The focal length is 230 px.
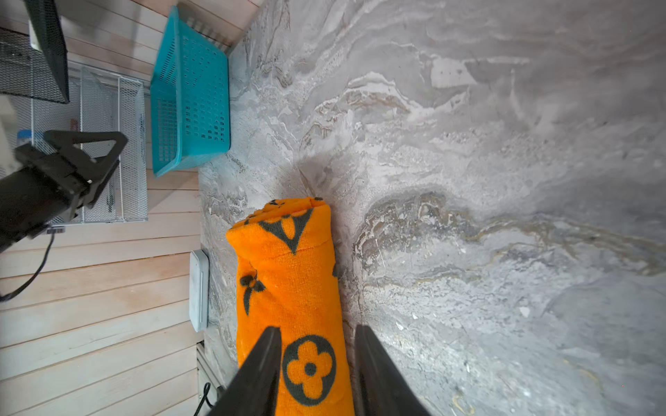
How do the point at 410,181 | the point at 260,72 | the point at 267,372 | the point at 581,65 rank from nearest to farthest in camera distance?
1. the point at 267,372
2. the point at 581,65
3. the point at 410,181
4. the point at 260,72

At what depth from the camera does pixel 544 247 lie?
14.0cm

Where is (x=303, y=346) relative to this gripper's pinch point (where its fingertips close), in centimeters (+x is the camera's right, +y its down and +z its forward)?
(-1.8, 7.1, 12.2)

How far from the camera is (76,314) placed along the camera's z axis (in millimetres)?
559

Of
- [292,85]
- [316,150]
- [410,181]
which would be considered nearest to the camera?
[410,181]

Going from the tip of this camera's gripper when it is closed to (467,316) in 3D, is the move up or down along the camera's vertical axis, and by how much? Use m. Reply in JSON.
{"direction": "down", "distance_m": 0.026}

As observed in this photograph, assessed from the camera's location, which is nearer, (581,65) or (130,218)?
(581,65)

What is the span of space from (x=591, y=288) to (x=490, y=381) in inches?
3.41

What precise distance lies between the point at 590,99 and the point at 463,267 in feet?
0.375

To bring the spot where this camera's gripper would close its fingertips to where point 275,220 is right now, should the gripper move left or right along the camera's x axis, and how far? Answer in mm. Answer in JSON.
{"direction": "left", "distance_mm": 44}

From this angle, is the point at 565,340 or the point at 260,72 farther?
the point at 260,72

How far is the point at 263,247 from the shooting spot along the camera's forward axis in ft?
0.746

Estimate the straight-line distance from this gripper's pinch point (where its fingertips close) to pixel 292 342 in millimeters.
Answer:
145

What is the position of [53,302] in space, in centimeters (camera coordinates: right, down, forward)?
(-61.7, 20.8, 53.4)

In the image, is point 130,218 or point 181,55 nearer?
point 181,55

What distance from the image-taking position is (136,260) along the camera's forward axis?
630 millimetres

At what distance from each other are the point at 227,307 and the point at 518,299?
558mm

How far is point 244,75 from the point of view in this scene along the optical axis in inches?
17.45

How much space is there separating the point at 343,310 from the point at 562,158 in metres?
0.223

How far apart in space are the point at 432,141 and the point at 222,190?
0.495 m

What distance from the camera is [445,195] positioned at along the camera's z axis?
0.595 ft

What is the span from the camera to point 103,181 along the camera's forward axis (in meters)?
0.323

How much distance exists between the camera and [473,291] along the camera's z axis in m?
0.169

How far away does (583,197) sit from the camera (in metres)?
0.128

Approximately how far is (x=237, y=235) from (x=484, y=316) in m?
0.225

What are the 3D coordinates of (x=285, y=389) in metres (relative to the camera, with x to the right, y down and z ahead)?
(-0.033, 0.158, 0.214)

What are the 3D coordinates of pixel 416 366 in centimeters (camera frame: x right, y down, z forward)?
(8.3, 13.2, 20.4)
